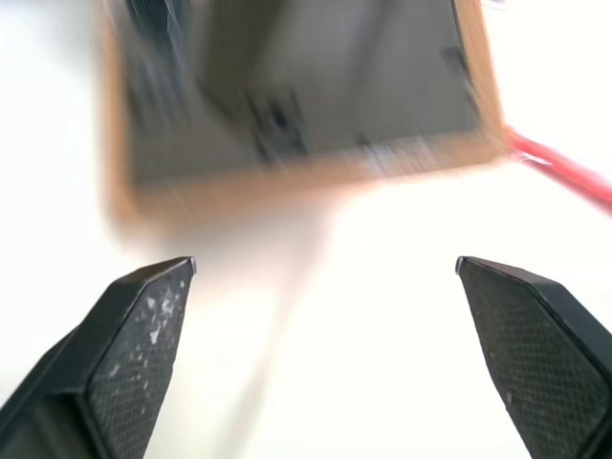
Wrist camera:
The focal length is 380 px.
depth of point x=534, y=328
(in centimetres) ~7.1 cm
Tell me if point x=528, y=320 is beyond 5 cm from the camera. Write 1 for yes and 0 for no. 1
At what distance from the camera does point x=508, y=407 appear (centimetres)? ~7.8 cm
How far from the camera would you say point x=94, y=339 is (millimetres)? ~62 mm
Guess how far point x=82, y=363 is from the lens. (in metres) ~0.058 m
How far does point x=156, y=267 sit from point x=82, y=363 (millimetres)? ~30 mm
